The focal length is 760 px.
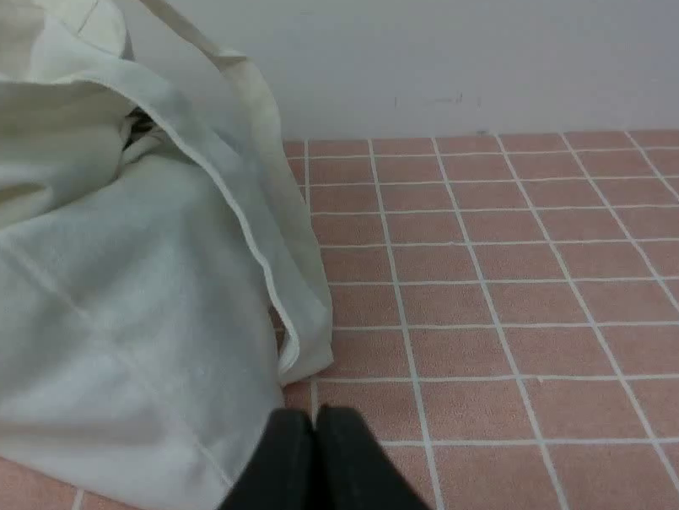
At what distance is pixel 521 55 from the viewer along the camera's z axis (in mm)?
587

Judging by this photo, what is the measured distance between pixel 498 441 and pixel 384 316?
4.07 inches

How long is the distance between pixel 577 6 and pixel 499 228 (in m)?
0.182

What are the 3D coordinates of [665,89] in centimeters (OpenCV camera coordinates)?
(25.2, -12.8, 61.7)

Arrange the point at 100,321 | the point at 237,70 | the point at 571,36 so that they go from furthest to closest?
the point at 571,36 > the point at 237,70 > the point at 100,321

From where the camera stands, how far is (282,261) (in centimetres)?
31.8

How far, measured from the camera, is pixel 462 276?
0.465 metres

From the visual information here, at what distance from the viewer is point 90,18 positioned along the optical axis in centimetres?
32.5

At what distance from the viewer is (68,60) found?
312 mm

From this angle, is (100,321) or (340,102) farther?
(340,102)

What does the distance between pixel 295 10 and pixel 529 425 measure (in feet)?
1.097

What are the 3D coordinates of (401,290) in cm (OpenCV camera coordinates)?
(3.6, 2.1, 45.4)

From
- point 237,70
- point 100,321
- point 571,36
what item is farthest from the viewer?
point 571,36

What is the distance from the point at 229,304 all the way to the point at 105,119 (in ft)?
0.287

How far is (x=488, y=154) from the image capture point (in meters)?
0.603

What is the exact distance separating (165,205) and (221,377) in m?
0.070

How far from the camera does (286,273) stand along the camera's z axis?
320 millimetres

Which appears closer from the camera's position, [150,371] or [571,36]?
[150,371]

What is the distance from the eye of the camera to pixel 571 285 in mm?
460

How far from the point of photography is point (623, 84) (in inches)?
24.04

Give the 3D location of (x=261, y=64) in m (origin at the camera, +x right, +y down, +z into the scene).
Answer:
(-0.058, -0.142, 0.572)

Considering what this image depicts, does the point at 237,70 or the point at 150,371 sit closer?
the point at 150,371

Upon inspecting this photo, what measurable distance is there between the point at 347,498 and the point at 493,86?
21.72 inches
